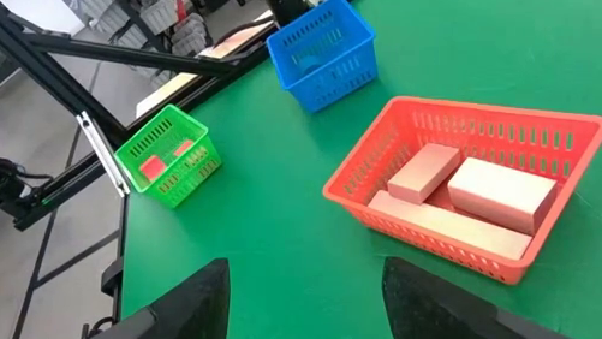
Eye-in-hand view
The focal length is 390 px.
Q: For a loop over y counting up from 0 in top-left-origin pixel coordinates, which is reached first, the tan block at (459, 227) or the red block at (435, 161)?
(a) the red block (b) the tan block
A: (a)
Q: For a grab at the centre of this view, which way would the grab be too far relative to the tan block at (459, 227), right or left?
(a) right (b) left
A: (b)
